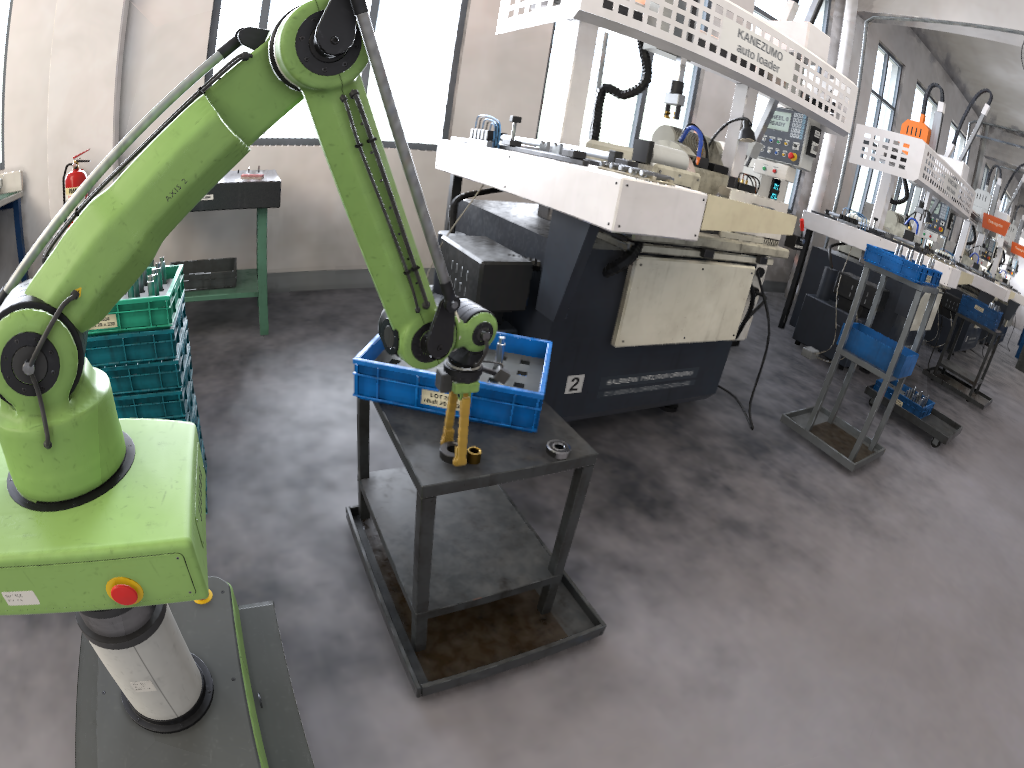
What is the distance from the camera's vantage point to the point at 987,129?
23.673 feet

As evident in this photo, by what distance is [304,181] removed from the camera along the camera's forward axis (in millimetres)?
3092

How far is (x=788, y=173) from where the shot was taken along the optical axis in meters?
2.666

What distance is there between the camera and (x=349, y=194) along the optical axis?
63.3 centimetres

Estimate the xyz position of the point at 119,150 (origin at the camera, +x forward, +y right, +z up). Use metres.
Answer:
(0.490, -0.495, 0.294)

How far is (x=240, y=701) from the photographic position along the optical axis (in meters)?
0.763

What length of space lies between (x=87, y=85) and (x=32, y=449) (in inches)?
121.33

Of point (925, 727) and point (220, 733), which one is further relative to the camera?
point (925, 727)

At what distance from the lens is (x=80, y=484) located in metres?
0.480

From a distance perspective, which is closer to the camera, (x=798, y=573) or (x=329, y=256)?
(x=798, y=573)

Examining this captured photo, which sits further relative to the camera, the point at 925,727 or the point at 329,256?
the point at 329,256

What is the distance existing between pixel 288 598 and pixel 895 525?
2448 millimetres

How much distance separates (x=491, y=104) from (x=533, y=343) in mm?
2787

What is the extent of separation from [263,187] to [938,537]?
3.689 metres

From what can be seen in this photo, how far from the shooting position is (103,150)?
225.4cm

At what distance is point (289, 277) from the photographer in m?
3.342

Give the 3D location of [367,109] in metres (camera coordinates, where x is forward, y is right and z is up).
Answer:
(0.591, -0.183, 0.348)

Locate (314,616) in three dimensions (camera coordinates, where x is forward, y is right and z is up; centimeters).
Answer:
(123.8, -52.3, -61.6)

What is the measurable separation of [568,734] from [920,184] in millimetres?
4466

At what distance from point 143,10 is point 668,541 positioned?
392.0cm

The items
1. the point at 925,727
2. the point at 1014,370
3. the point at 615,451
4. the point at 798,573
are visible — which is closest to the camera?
the point at 925,727

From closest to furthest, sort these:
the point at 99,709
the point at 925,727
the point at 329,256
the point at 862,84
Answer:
the point at 99,709 → the point at 925,727 → the point at 329,256 → the point at 862,84

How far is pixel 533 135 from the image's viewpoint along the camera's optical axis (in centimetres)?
366.0
